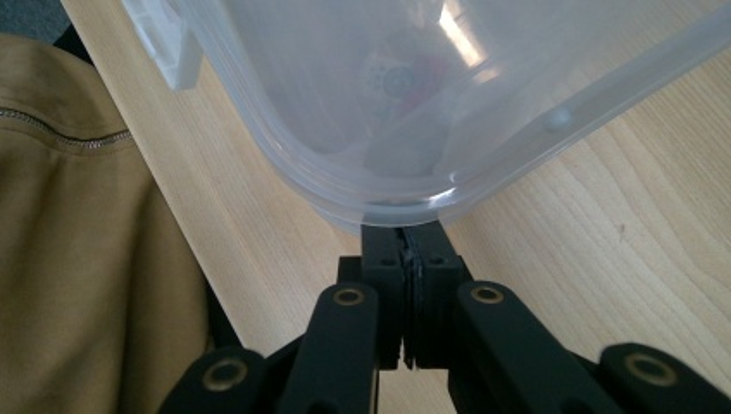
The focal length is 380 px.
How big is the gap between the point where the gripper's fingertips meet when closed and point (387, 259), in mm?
30

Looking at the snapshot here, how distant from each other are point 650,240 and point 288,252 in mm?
204

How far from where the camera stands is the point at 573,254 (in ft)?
0.680

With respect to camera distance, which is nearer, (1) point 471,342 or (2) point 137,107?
(1) point 471,342

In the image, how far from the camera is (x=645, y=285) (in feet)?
0.661

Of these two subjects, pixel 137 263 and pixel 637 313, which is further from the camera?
pixel 137 263

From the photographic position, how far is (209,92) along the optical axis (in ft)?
0.804

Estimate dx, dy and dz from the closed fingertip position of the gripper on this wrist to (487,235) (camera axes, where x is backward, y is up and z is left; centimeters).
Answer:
(-10.1, -1.0, -6.1)

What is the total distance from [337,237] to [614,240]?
0.510 feet

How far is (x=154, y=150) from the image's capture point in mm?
245

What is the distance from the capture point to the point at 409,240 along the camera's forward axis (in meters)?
0.093

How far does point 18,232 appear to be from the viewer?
0.219m

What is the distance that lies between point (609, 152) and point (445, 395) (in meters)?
0.165

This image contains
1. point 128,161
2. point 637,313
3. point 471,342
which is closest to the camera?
point 471,342

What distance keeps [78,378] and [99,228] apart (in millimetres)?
93

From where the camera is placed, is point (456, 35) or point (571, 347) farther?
point (456, 35)

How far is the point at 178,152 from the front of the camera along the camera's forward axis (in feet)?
0.795

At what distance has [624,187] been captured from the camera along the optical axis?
0.209 m

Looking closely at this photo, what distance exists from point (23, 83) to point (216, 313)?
203 millimetres

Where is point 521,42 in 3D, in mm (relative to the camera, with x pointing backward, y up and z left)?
(-226, 100, -95)

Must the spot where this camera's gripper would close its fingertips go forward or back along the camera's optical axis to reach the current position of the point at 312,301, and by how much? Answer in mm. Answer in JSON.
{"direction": "forward", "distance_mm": 108}

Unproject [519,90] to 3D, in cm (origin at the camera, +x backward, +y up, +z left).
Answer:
(-22.4, 7.0, -9.3)

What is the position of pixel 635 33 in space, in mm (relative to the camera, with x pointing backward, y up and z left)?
(-220, 103, -160)

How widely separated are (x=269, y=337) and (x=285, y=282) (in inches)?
1.32

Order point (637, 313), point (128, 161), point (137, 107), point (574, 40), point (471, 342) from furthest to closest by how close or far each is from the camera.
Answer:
point (128, 161) → point (137, 107) → point (574, 40) → point (637, 313) → point (471, 342)

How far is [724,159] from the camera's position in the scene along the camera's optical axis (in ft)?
0.673

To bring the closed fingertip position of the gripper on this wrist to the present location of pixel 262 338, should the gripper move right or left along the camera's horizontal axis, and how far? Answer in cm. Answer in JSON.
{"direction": "left", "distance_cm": 6.9}
